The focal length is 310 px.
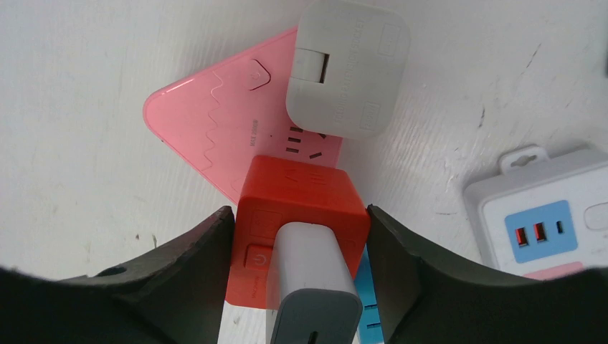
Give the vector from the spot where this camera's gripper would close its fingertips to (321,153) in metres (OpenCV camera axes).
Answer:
(0.011, -0.031, 0.032)

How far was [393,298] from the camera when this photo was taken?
0.101 m

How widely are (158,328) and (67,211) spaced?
0.851 ft

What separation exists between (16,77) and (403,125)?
0.289m

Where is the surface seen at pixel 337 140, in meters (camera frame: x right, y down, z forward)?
(0.019, -0.020, 0.179)

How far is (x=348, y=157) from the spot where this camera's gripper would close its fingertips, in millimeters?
78

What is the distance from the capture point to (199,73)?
0.176 metres

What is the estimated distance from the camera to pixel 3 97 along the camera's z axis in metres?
0.241

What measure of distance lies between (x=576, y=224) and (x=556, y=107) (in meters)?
0.070

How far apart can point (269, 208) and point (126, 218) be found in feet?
0.614

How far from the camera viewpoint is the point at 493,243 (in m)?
0.187

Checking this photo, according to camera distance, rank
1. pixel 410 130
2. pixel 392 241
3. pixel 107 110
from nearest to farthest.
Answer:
pixel 392 241, pixel 410 130, pixel 107 110

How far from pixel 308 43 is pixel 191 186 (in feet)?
0.484

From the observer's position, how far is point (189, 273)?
0.087m

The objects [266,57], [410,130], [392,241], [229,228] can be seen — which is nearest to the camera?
[392,241]

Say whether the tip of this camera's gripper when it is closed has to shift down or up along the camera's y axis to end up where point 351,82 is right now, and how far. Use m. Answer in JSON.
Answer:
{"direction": "up", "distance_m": 0.062}

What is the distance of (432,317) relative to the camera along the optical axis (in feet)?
0.234

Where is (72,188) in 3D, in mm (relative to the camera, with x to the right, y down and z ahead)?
(-194, 11, 256)

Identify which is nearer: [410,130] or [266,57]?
[266,57]

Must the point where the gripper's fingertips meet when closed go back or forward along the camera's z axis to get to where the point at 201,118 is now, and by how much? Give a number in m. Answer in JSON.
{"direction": "forward", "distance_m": 0.033}

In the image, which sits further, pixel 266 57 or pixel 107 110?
pixel 107 110

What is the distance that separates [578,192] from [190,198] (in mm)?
252

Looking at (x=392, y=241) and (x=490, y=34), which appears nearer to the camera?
(x=392, y=241)

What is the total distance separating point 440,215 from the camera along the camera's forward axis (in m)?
0.216

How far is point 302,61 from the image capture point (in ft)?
0.481

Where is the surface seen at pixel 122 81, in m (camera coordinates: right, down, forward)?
(-0.132, -0.068, 0.222)

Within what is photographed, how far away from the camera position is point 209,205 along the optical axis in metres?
0.241
